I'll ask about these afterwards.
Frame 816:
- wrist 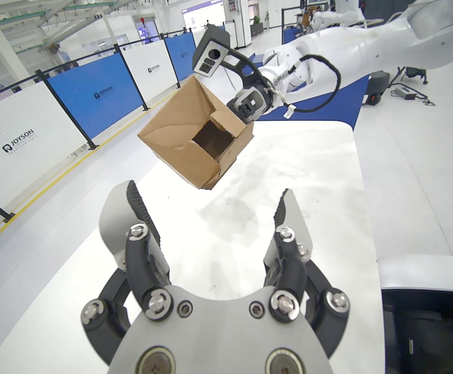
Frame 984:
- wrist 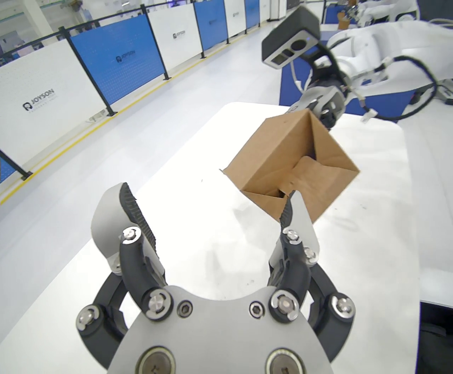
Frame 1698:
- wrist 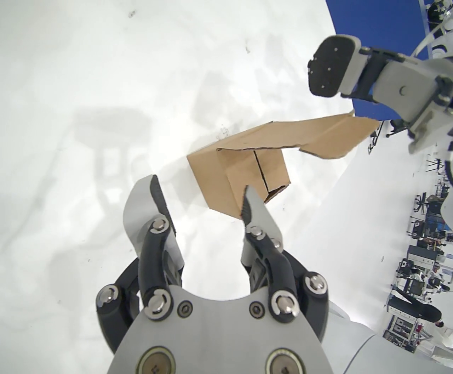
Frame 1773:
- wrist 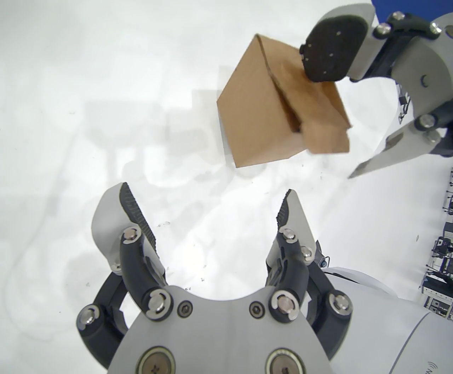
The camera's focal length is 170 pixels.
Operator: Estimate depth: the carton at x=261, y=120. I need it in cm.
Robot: 13.3 cm.
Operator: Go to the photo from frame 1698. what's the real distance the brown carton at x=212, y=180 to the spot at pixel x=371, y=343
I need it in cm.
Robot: 43.1 cm.
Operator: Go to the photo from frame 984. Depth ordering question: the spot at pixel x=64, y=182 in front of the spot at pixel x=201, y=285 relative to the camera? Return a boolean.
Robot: False
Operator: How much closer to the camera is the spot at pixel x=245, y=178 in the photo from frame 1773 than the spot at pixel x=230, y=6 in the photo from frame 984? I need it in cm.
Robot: 391.1 cm.
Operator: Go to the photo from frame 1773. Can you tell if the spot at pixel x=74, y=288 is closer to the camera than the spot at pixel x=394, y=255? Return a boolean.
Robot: True
